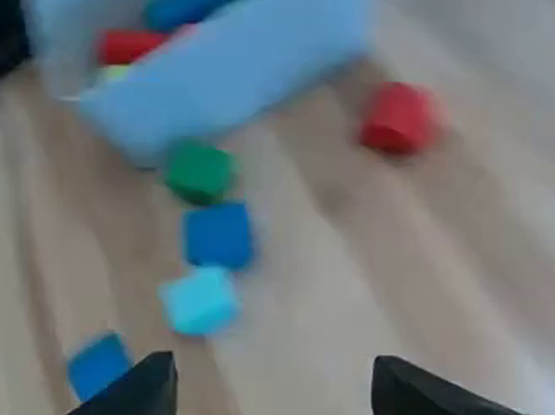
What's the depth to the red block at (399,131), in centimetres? 29.4 cm
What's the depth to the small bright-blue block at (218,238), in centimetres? 30.5 cm
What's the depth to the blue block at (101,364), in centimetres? 30.3 cm
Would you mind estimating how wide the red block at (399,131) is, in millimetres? 42 mm
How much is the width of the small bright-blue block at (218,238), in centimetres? 3.8 cm
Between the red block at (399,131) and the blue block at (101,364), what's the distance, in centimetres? 20.4 cm
